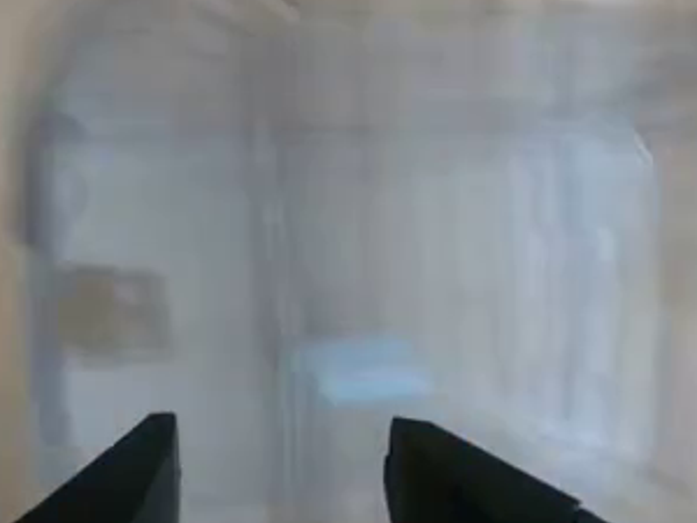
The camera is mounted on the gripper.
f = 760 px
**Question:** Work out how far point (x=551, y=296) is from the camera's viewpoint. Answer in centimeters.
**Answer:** Roughly 34.9cm.

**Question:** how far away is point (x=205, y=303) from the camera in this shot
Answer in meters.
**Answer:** It's about 0.278m away.

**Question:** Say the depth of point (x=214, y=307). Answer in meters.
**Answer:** I'd say 0.280m.

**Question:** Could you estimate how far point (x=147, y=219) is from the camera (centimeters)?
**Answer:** Roughly 26.8cm from the viewpoint.

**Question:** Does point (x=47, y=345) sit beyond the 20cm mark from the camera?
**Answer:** yes

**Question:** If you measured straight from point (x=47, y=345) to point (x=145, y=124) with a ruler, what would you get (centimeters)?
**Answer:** 8.7cm

